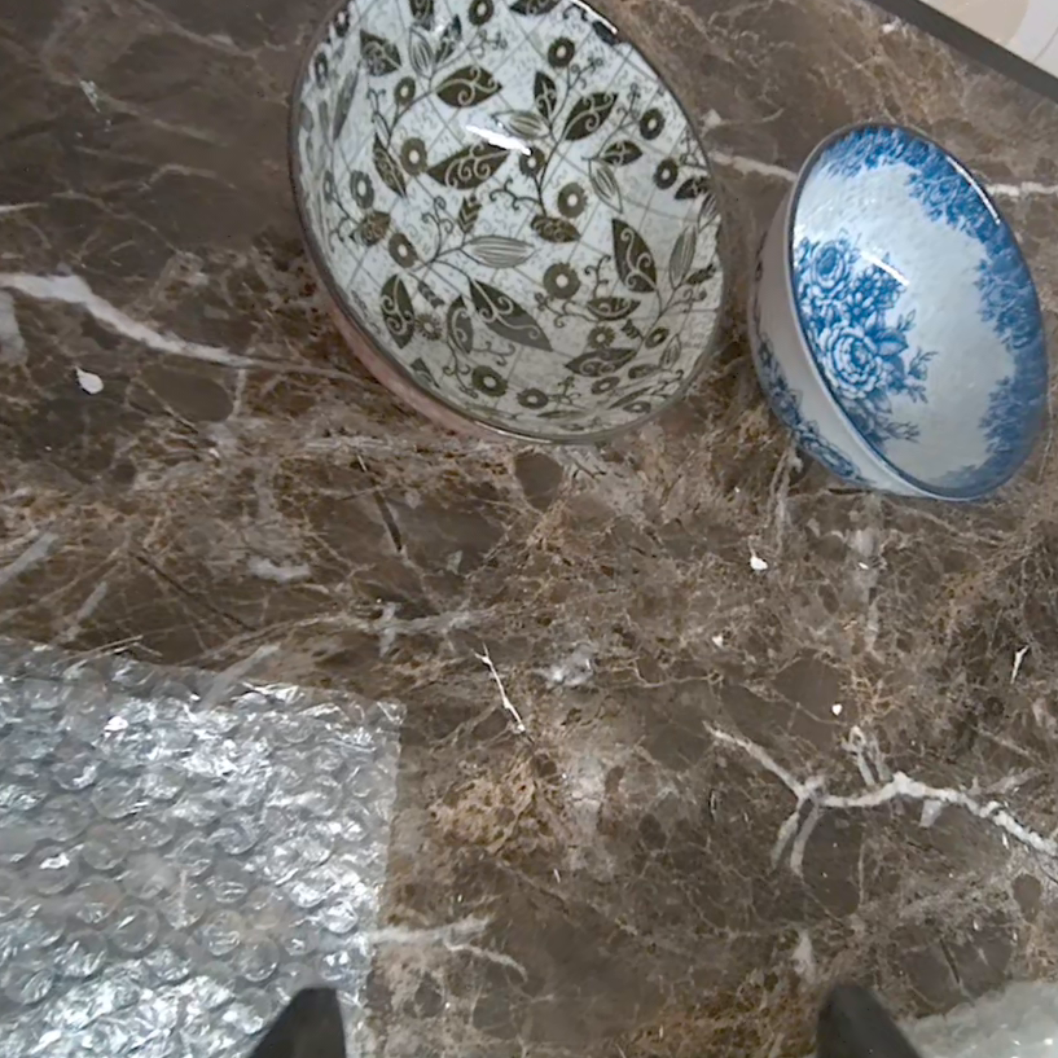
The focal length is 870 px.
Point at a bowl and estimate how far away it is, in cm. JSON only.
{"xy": [894, 299], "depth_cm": 32.5}
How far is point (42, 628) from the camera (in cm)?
20.0
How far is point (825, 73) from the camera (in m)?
0.357
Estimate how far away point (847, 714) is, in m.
0.309
